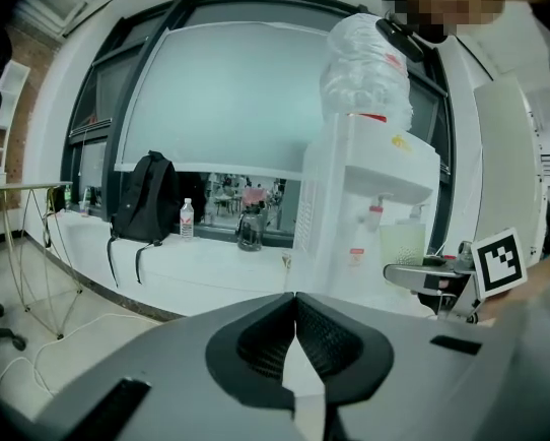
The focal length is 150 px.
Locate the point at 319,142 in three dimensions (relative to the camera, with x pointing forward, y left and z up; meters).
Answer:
(0.319, -0.100, 0.181)

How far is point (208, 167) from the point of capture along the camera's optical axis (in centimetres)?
84.8

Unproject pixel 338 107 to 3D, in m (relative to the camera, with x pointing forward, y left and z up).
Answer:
(0.305, -0.153, 0.285)

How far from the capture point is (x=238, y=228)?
0.71 meters

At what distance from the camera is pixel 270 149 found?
832 mm

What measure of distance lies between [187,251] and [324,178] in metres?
0.69

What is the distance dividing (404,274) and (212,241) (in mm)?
843

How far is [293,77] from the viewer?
739 mm

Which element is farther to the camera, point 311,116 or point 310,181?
point 311,116

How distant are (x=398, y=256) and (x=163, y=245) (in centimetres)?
88.7

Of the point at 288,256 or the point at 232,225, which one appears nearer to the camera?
the point at 288,256

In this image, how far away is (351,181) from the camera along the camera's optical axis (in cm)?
25.9

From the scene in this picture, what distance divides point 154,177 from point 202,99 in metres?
0.57

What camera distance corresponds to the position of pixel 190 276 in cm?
57.2

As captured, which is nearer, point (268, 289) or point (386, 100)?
point (386, 100)

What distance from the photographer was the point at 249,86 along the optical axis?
755 millimetres

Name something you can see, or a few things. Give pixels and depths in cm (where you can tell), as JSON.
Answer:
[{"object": "dispenser", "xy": [361, 208], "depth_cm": 27.5}, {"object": "black backpack", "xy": [147, 208]}]

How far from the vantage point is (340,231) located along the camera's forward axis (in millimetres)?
281
